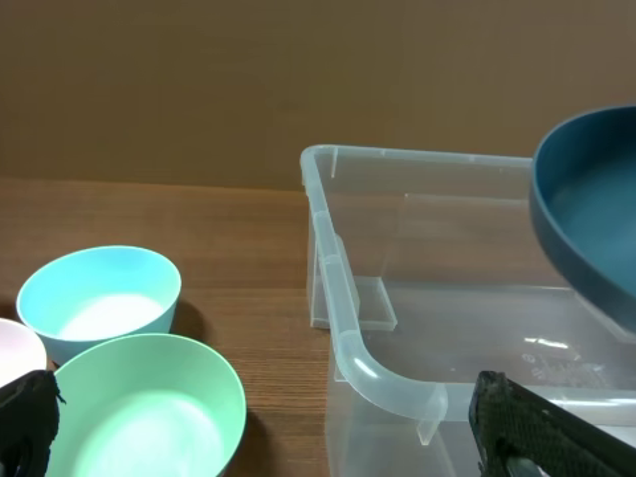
If the frame stays fixed, which way must the picture move to put the container at (x=441, y=298) in the centre, right or left? -> Left
With col = 1 - int(2 * x / width), which index would the container at (x=441, y=298) get, column 1 or column 0? -> Column 0
